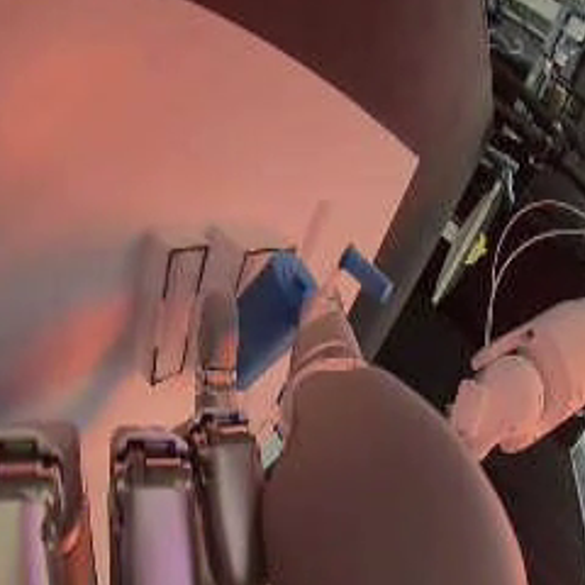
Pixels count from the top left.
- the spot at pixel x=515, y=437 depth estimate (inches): 12.5
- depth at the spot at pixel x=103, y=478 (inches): 5.8
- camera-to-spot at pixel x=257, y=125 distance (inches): 5.4
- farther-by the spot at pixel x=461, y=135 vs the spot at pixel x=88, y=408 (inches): 11.6
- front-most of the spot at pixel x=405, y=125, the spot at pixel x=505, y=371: spot at pixel x=405, y=125
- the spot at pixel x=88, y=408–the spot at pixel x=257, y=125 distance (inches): 4.8
